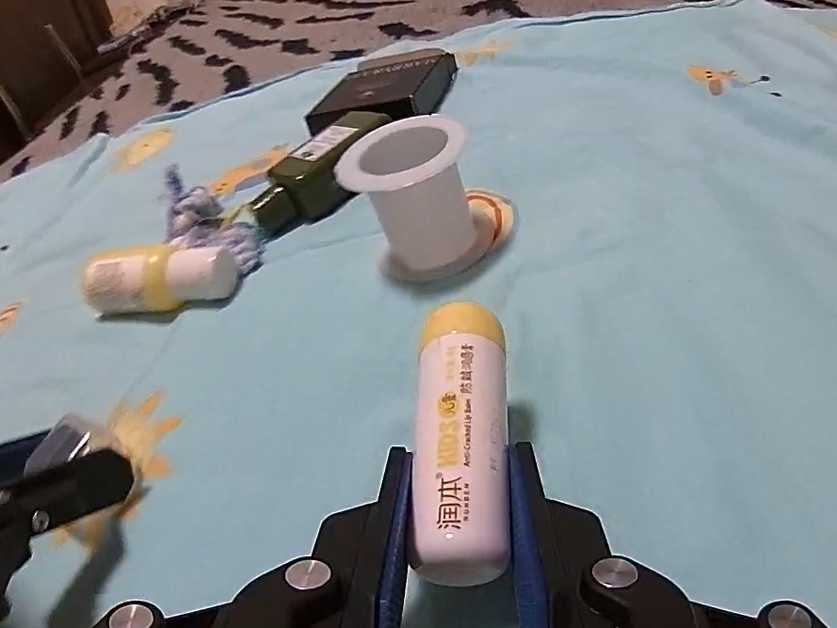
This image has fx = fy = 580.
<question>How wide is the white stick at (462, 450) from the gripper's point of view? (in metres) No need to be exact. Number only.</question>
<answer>0.02</answer>
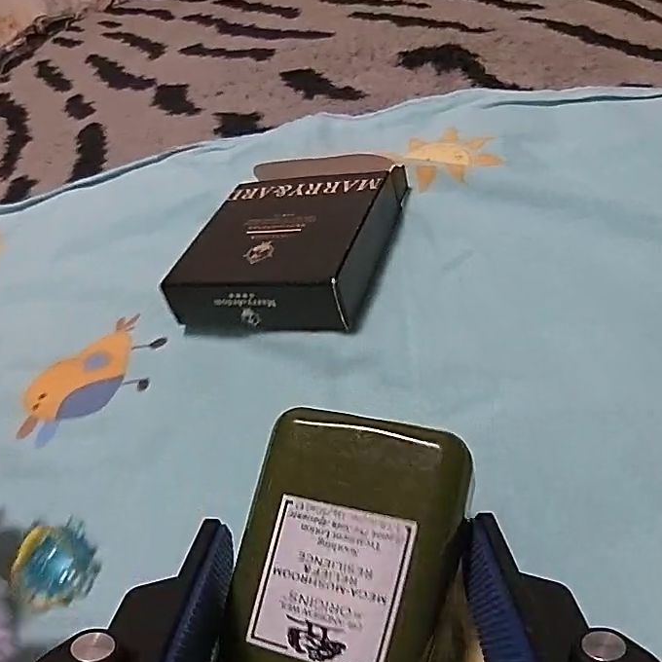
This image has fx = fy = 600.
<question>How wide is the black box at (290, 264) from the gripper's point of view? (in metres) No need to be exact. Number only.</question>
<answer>0.08</answer>
